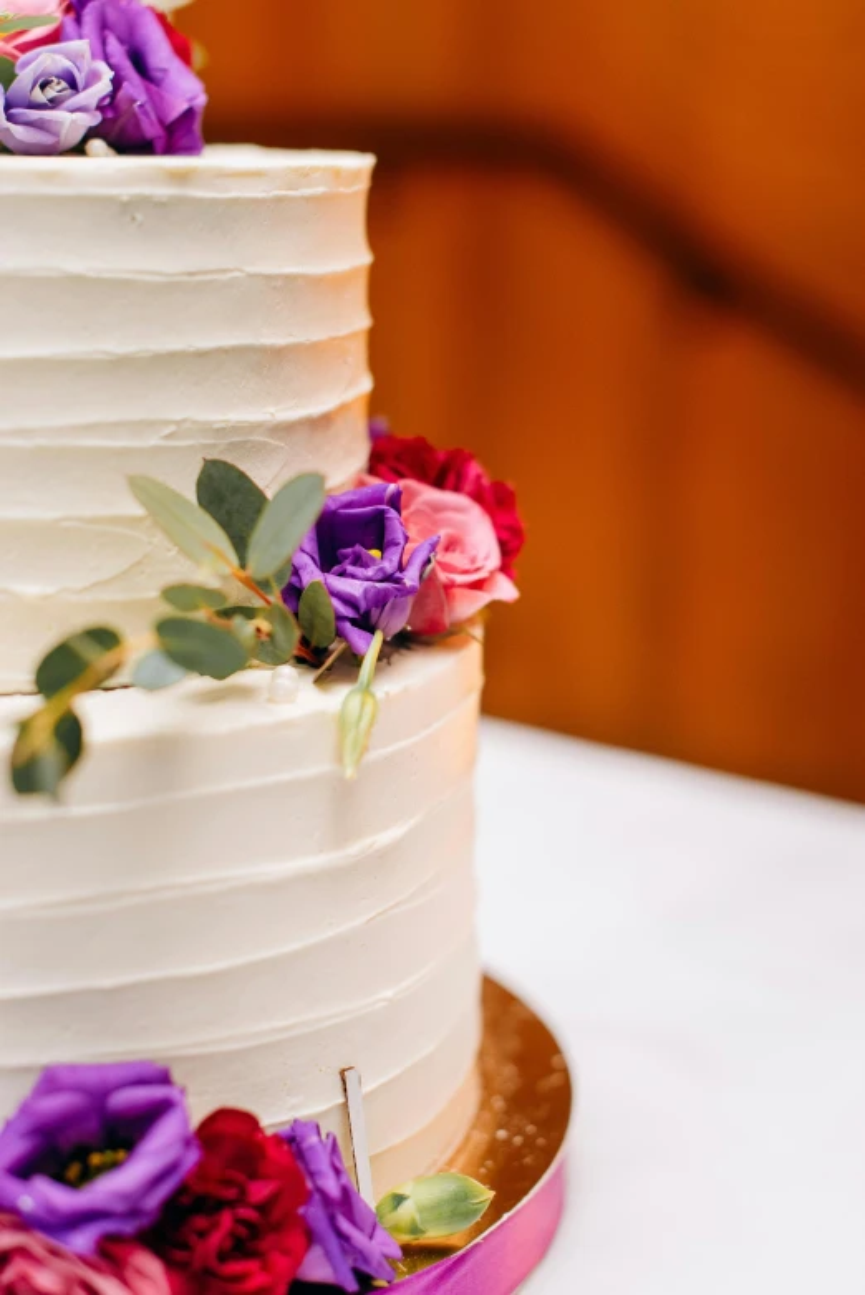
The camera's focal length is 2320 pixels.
the pink rose at pixel (454,558) camera distance: 27.5 inches
the floral arrangement on cake at pixel (295,588) depth estimate: 25.9 inches
distance from the floral arrangement on cake at pixel (295,588) to the eucalyptus sprig at pixel (204,618): 1.2 inches
